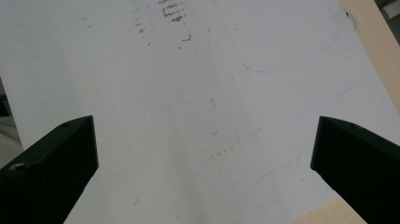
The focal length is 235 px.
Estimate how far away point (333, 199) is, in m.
0.314
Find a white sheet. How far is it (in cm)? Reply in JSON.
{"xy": [180, 117], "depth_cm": 30.7}
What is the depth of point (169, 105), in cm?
30.8
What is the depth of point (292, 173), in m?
0.313
